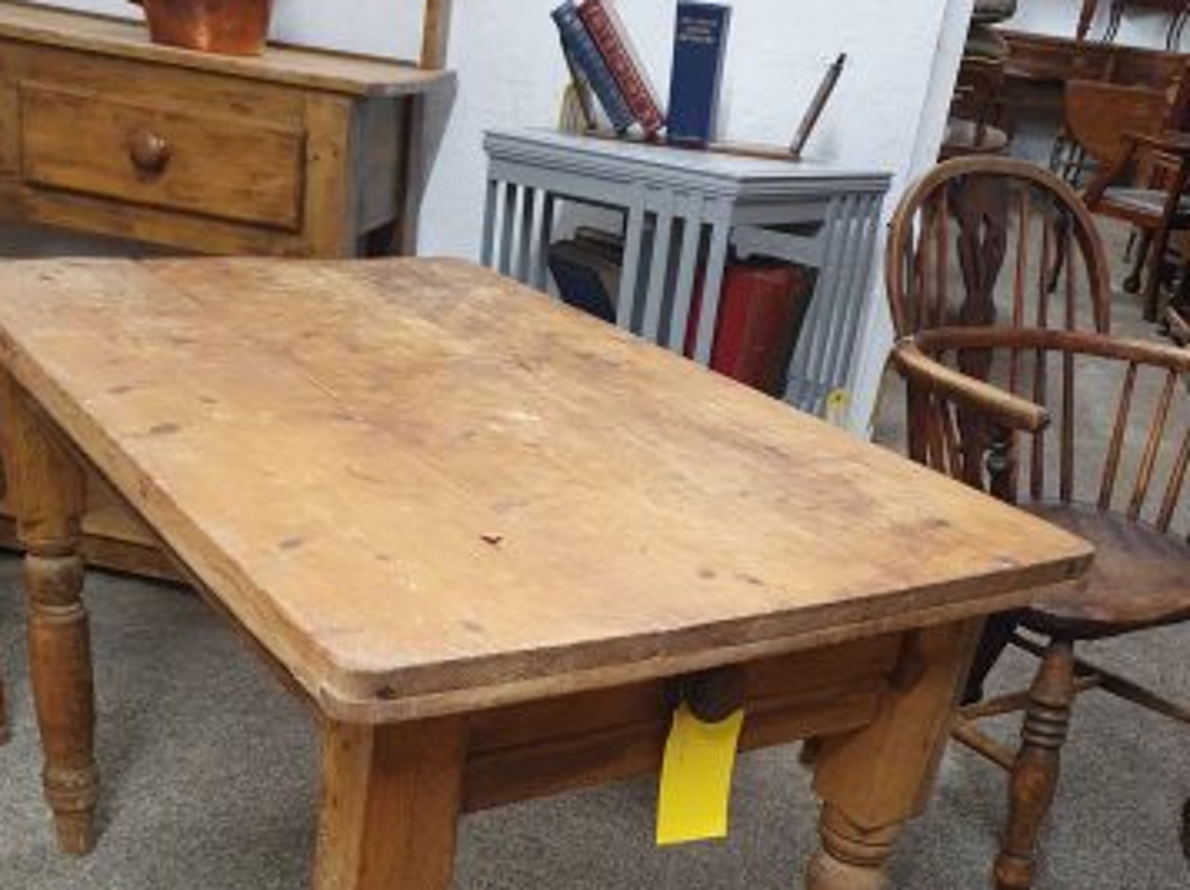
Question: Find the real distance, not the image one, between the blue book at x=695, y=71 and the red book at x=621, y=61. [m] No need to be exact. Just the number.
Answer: 0.1

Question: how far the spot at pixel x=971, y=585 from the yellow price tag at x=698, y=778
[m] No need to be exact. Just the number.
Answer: 0.3

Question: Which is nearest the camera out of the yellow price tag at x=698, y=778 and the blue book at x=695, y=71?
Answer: yellow price tag

